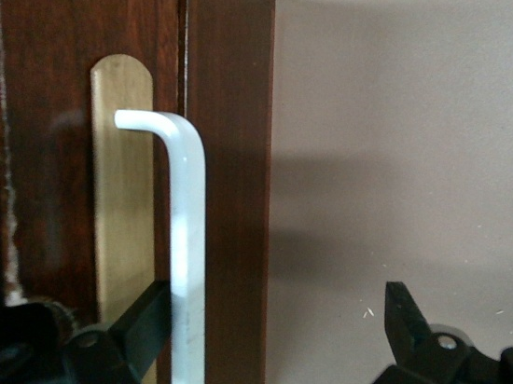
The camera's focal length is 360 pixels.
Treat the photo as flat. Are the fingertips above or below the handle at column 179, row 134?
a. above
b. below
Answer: b.
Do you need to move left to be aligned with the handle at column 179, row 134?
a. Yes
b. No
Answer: a.
